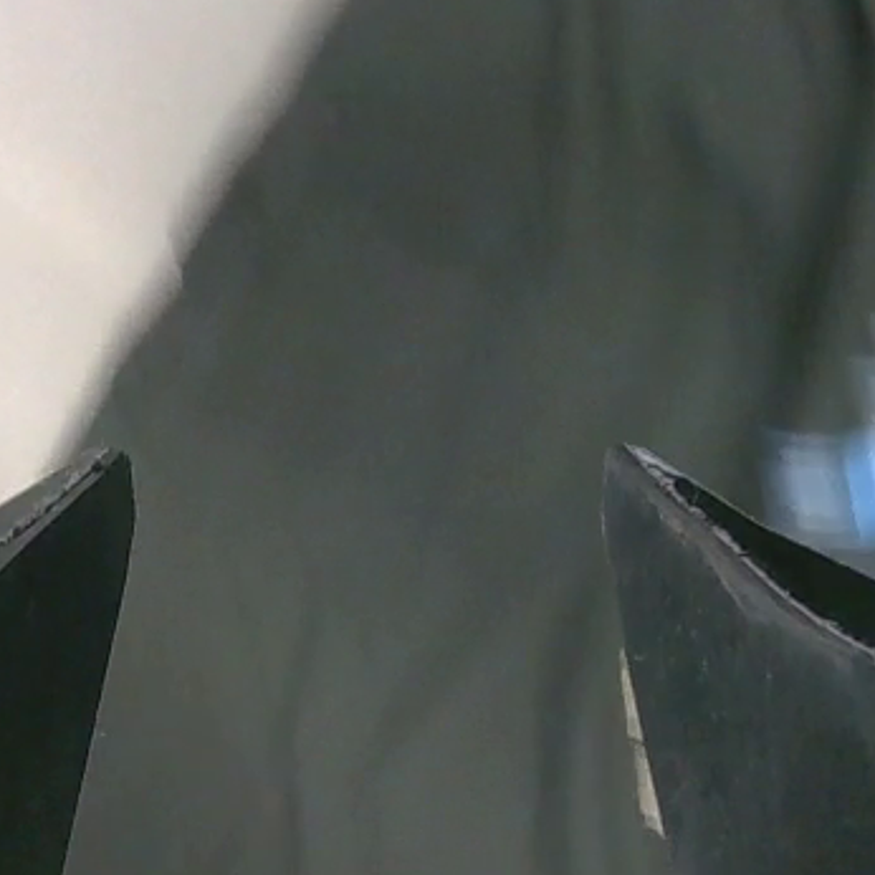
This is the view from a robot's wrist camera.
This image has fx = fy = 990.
Say whether the black cloth at pixel (689,92) is left of the gripper.

No.

How much further along its pointing direction must the tool tip go to reach the level of the black cloth at pixel (689,92)?

68 mm.

